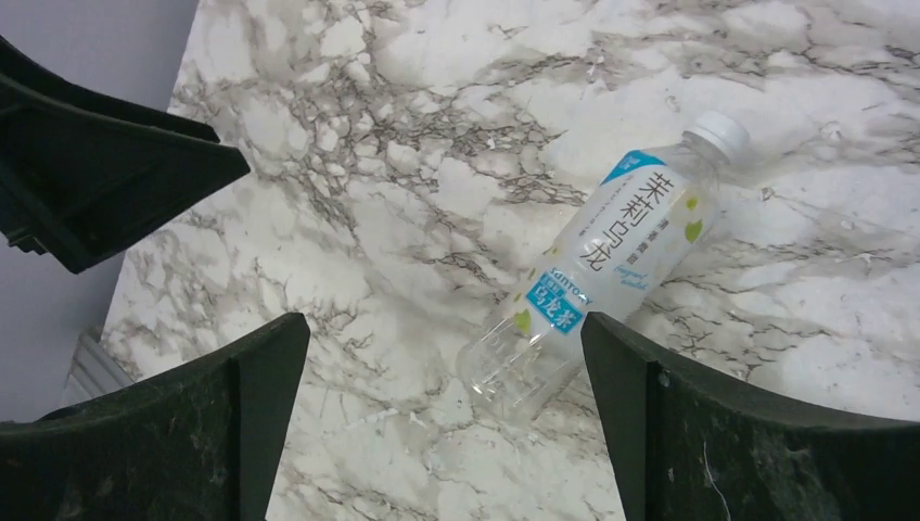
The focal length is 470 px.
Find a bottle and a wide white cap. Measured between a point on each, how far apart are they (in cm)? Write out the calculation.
Bottle: pixel (647, 214), depth ≈ 24.1 cm
Wide white cap: pixel (714, 125), depth ≈ 24.4 cm
Difference in the image plane ≈ 6.0 cm
Depth difference = 24.4 − 24.1 = 0.3 cm
Total distance = √(difference in the image plane² + depth difference²) = √(6.0² + 0.3²) = 6.0 cm
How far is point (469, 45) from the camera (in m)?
0.376
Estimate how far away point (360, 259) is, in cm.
41.4
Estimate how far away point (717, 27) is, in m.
0.288
